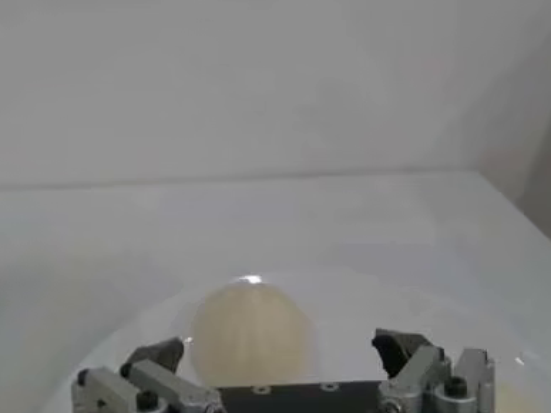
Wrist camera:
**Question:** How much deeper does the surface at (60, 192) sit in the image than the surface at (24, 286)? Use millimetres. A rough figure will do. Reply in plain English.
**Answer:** Looks like 165 millimeters.

